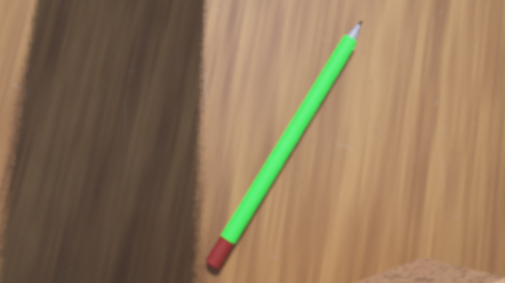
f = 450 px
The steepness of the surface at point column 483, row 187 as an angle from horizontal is 0°.
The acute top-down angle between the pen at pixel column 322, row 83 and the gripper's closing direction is 59°.
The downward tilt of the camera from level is 80°.
